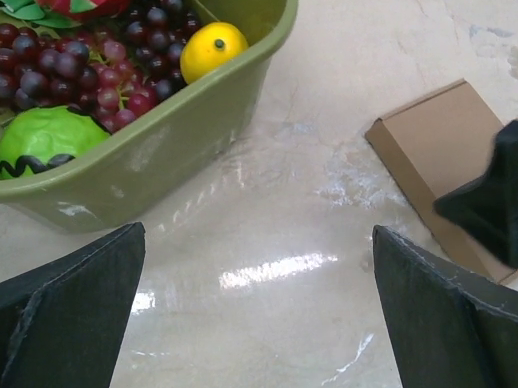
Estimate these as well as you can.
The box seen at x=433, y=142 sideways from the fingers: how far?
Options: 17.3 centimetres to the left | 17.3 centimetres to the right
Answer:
17.3 centimetres to the right
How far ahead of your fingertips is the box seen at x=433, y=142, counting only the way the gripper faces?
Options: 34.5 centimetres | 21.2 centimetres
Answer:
21.2 centimetres
